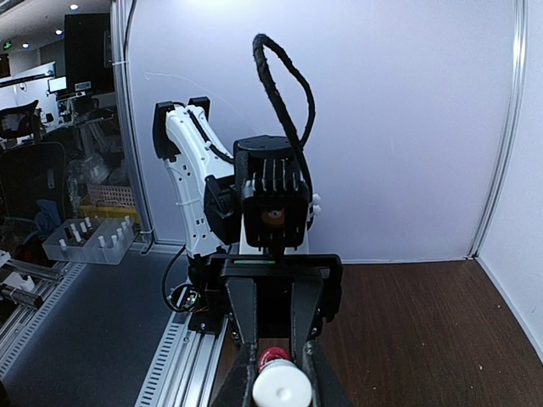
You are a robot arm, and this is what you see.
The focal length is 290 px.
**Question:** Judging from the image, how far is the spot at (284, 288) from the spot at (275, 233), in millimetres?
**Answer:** 47

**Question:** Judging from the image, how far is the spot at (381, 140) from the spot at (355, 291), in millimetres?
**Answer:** 367

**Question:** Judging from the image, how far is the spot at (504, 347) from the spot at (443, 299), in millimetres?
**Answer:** 201

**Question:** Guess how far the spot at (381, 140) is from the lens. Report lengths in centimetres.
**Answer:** 65.0

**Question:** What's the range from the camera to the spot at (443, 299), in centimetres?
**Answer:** 59.5

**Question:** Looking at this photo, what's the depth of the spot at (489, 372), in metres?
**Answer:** 0.392

